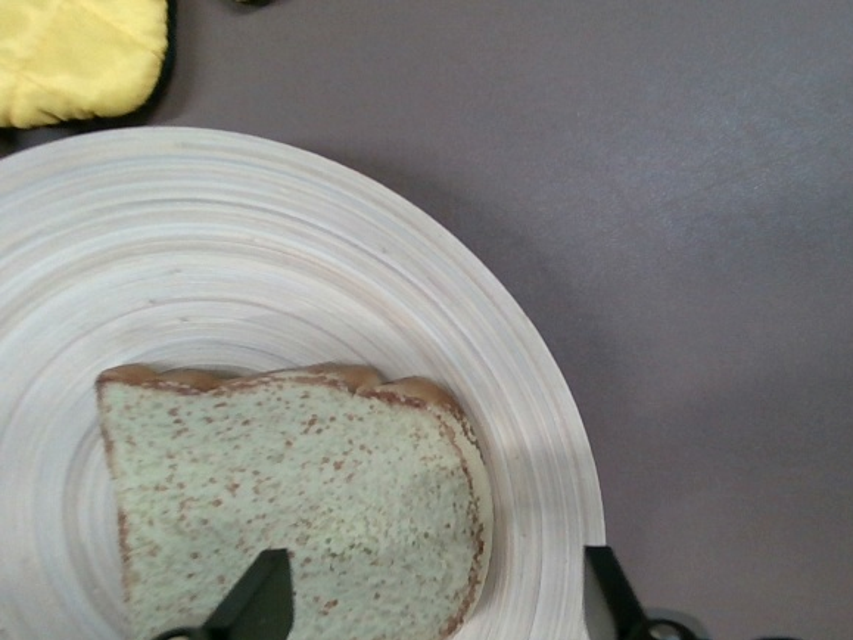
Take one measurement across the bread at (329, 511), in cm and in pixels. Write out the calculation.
Real size ≈ 13.7 cm
Endpoints: (120, 510), (491, 512)
Size in the image = √((491 - 120)² + (512 - 510)²) = 371 px
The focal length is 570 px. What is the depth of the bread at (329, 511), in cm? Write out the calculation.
Depth = focal length · real size / size in the image = 570 · 13.7 / 371 = 21.0 cm
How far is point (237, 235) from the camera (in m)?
0.199
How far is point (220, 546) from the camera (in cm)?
21.1
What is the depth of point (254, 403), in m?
0.200
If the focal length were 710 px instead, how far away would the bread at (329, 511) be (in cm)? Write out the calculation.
Depth = focal length · real size / size in the image = 710 · 13.7 / 371 = 26.2 cm
